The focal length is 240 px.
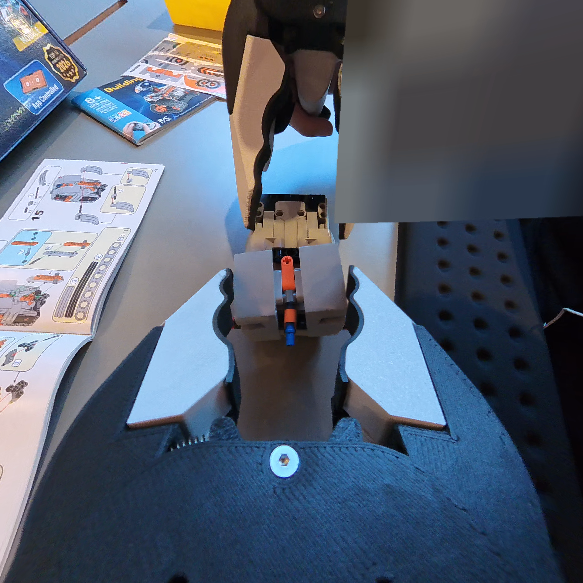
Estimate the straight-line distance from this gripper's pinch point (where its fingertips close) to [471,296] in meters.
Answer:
0.13

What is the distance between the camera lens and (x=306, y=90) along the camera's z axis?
0.558 ft

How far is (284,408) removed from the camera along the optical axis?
162 mm

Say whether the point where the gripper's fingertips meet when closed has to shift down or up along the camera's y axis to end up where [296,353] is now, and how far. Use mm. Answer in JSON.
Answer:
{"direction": "down", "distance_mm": 59}

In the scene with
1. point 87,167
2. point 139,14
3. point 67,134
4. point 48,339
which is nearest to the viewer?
point 48,339

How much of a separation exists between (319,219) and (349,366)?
0.434 feet

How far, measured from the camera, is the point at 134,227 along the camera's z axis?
0.22 metres

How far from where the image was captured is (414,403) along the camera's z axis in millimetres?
65

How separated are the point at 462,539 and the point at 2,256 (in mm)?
318

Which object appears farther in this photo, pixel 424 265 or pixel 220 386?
pixel 424 265

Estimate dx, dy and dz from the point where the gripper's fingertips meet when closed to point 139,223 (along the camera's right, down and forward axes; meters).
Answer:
(-0.139, -0.047, 0.071)

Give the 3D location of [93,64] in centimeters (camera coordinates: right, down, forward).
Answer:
(-27.8, -31.9, 34.4)

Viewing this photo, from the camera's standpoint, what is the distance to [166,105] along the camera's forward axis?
30.1 cm

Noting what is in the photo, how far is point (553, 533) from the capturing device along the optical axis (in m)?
0.12

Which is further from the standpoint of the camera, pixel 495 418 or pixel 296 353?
pixel 296 353

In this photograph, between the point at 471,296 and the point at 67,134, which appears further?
the point at 67,134

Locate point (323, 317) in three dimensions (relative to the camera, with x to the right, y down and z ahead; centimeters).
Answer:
(1.8, 1.5, 13.9)

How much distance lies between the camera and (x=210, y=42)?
0.38 meters

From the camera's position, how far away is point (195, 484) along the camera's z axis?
0.155 feet

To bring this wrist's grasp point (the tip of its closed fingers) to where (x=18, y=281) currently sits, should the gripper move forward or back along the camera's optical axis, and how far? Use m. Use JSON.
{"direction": "forward", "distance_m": 0.036}

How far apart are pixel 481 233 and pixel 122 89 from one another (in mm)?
442

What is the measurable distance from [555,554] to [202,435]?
18.2 centimetres

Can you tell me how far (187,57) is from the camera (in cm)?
35.2

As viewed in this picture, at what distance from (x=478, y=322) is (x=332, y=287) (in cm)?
11.2

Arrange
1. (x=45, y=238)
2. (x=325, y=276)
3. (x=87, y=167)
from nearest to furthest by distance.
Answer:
(x=325, y=276) < (x=45, y=238) < (x=87, y=167)

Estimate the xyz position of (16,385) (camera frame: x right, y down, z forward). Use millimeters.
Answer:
(-169, 58, 150)

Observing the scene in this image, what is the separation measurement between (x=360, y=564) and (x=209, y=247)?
0.21 meters
